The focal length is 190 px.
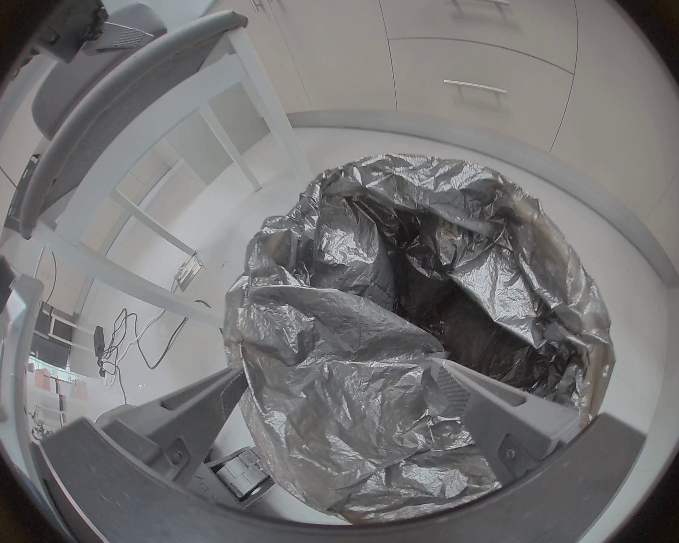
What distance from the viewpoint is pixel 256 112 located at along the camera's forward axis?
0.781 meters

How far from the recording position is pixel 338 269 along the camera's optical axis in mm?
134

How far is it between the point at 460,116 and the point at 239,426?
903 mm

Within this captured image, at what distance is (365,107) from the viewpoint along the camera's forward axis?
512 mm

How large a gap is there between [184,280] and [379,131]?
35.00 inches

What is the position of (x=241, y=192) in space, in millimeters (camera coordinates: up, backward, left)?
(309, -661, 385)

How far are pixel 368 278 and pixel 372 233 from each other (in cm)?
3.4

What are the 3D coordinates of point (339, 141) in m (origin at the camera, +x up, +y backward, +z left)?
(0.505, -0.647, -0.002)

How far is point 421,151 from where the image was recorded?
1.665 feet

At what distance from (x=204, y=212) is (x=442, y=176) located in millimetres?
885

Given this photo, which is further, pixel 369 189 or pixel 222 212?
pixel 222 212

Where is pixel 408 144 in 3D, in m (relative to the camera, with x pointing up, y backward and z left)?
(0.425, -0.540, -0.232)

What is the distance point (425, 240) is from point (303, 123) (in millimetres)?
994

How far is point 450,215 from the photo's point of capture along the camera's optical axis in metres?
0.115

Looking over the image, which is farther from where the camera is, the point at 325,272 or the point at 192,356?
the point at 192,356

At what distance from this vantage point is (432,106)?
15.26 inches

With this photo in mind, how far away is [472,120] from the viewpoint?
0.350m

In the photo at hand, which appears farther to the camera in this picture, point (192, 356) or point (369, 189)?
point (192, 356)

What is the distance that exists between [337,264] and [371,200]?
0.053 metres

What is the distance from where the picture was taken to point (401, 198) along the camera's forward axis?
0.400ft

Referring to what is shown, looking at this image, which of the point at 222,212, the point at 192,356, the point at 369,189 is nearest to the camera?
the point at 369,189

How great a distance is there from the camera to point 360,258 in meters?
0.134

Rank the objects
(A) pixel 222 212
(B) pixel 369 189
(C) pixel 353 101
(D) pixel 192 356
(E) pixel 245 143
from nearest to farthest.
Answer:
(B) pixel 369 189 → (D) pixel 192 356 → (C) pixel 353 101 → (A) pixel 222 212 → (E) pixel 245 143
